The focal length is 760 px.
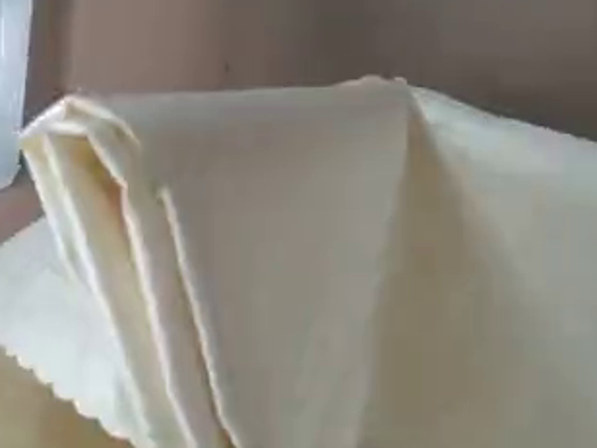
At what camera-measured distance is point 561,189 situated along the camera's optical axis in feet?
0.772

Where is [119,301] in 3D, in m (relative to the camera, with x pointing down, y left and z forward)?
(0.014, 0.032, 0.135)

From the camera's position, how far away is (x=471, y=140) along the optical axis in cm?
25.0

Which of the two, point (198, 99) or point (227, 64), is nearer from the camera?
point (198, 99)

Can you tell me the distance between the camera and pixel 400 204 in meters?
0.249

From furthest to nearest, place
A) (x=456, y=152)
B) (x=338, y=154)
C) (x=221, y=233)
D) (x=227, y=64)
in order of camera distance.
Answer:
(x=227, y=64), (x=456, y=152), (x=338, y=154), (x=221, y=233)

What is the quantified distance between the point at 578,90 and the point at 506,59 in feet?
0.101

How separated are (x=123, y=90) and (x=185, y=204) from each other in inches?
11.96

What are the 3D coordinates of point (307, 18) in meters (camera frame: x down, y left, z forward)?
(-0.093, -0.004, 0.344)

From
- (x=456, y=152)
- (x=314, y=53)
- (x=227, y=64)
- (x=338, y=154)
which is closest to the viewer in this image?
(x=338, y=154)

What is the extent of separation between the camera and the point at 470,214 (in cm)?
25.2

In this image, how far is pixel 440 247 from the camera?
0.832ft

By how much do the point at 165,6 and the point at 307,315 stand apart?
29.3cm

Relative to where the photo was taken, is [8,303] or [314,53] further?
[314,53]

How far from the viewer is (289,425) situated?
15.3 cm

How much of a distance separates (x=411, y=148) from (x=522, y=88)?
48mm

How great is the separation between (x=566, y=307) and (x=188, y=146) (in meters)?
0.146

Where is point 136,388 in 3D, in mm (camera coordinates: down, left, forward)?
(30, 29, 133)

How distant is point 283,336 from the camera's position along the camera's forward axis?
0.505 ft

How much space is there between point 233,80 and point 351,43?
0.069m

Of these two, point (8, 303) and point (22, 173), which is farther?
point (22, 173)

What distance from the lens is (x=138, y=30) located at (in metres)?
0.422

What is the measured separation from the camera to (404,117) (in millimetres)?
261
